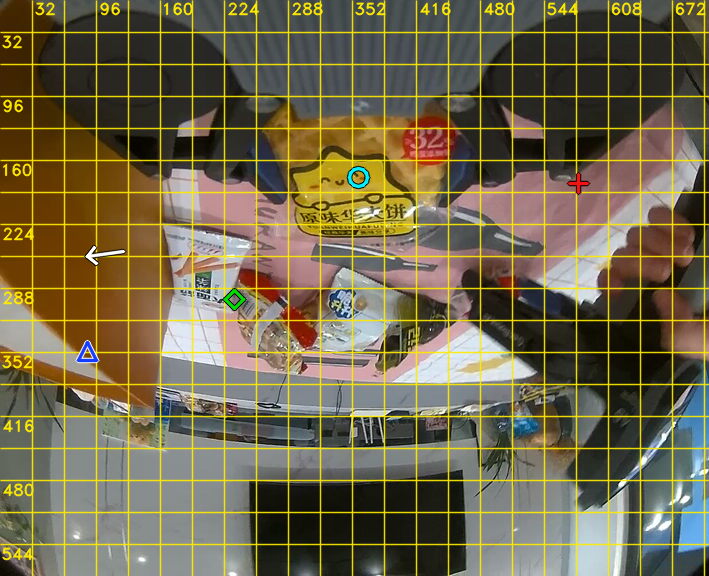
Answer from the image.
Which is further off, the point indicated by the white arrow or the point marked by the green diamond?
the point marked by the green diamond
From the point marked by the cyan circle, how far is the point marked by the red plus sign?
about 15.8 centimetres
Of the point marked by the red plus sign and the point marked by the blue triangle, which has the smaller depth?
the point marked by the blue triangle
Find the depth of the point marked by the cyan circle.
about 10.6 centimetres
